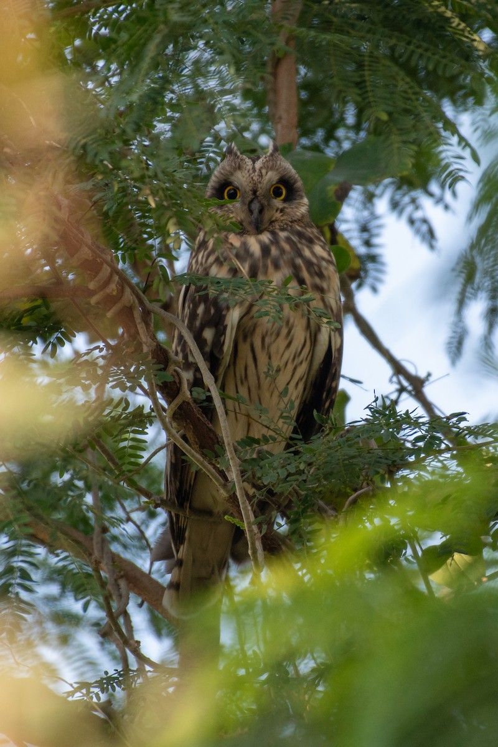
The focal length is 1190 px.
To fit around the perched owl located at (251, 348), the fingers should spread 134 mm.
Seen from the camera, the perched owl located at (251, 348) lies at a depth of 957 mm.
A string stretched from the tree branch located at (384, 351) to the perched owl located at (251, 348) would measure 146 mm.
Measured end to end, the perched owl located at (251, 348) is approximately 391 mm.
The distance from the camera to the tree branch located at (384, 351) is 1046 mm.
